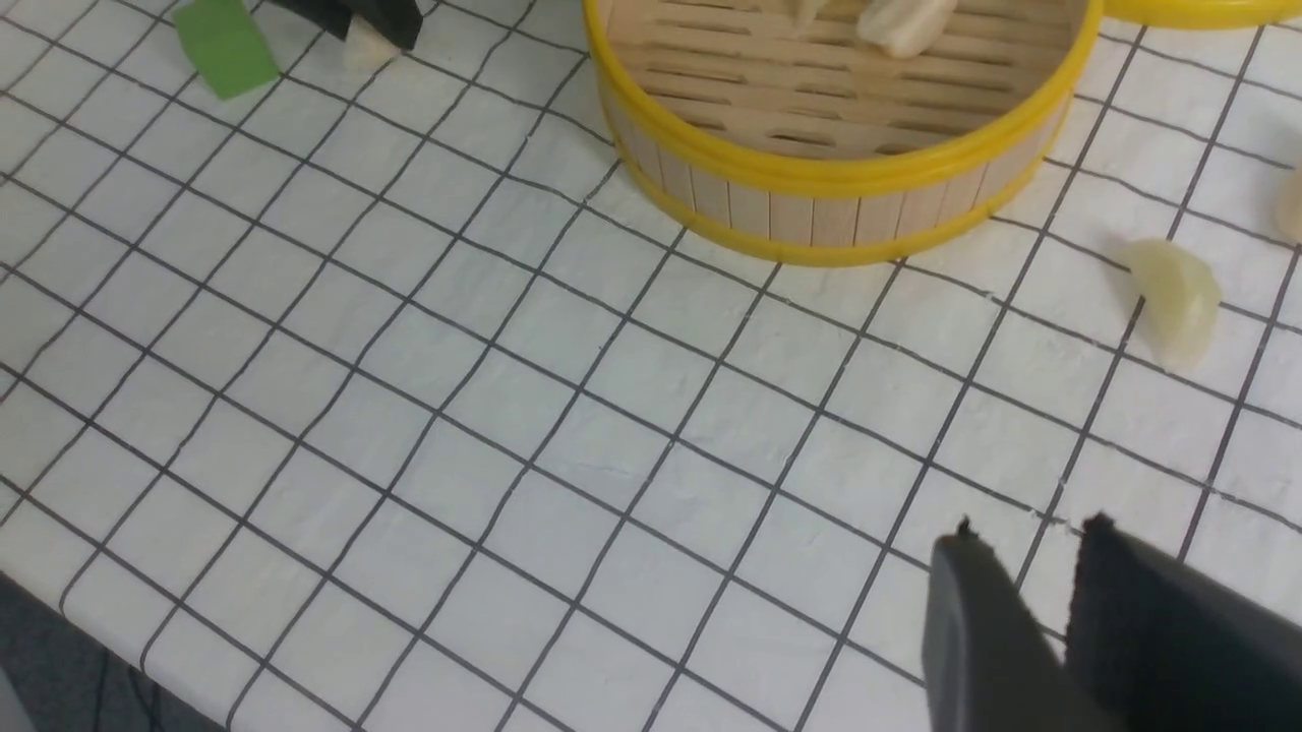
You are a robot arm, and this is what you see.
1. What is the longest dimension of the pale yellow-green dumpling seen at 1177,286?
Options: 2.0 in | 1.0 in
2.0 in
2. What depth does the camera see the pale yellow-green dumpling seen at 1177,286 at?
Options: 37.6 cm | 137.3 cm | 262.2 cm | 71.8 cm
37.6 cm
